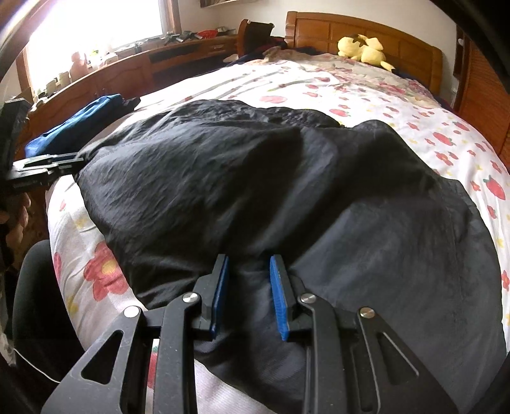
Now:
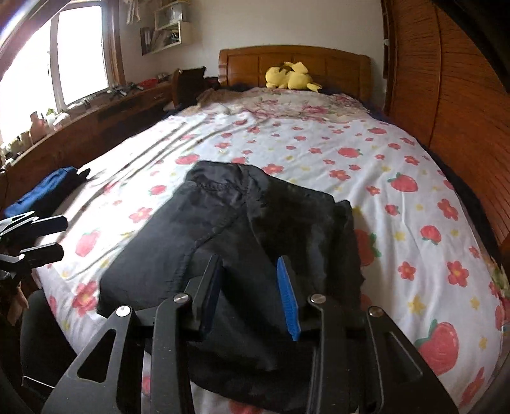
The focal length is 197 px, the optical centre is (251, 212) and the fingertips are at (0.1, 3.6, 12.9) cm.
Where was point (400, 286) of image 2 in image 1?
[502, 295]
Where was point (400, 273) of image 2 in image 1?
[502, 282]
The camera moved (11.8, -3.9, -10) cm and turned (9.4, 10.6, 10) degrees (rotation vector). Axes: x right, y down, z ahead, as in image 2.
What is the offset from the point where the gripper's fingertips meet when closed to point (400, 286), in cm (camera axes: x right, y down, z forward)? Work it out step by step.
Match in image 1: (502, 295)
Lens distortion: too large to triangulate
Estimated depth ≈ 20.3 cm
Right of the camera ≈ 20.9 cm
Down from the camera ≈ 10.3 cm
From the fingertips = (right, down, depth) − fingertips = (20.9, 10.3, 20.3) − (0.1, 3.6, 12.9) = (20.8, 6.7, 7.4) cm
Between the fingers? no
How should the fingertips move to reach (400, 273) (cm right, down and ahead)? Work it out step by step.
Match in image 1: (502, 282)
Lens distortion: too large to triangulate
Estimated depth ≈ 21.8 cm
Right of the camera ≈ 21.9 cm
Down from the camera ≈ 9.0 cm
From the fingertips = (right, down, depth) − fingertips = (21.9, 9.0, 21.8) − (0.1, 3.6, 12.9) = (21.8, 5.4, 8.9) cm
Between the fingers? no
